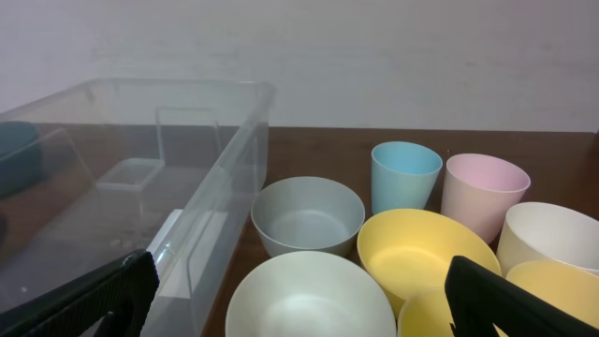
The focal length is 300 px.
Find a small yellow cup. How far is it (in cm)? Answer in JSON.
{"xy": [410, 239], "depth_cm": 33.1}
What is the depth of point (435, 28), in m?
0.514
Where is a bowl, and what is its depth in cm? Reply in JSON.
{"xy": [309, 295], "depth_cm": 27.0}
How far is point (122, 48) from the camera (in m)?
0.555
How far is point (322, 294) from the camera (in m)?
0.269
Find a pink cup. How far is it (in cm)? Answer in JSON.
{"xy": [469, 205], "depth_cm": 30.8}
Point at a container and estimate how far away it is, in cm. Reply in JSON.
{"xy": [153, 144], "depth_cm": 47.2}
